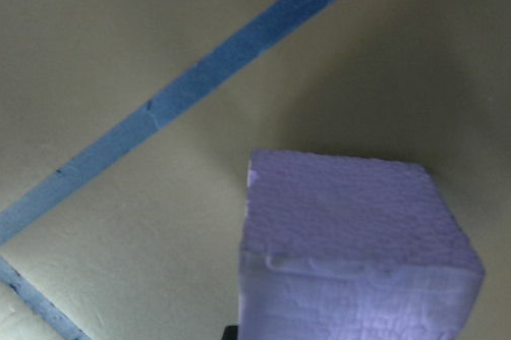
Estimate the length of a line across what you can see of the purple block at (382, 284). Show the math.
Actual span ~ 5.8 cm
Opposite edges: (240, 283), (479, 286)
Apparent span = sqrt((479 - 240)**2 + (286 - 283)**2) = 239 px
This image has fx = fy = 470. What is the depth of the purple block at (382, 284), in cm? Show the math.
Distance from the camera = focal length * actual span / apparent span = 470 * 5.8 / 239 = 11.4 cm
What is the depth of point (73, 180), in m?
0.172
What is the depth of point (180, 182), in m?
0.170
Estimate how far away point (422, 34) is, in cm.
14.4
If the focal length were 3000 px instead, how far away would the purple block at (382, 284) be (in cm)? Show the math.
Distance from the camera = focal length * actual span / apparent span = 3000 * 5.8 / 239 = 72.8 cm
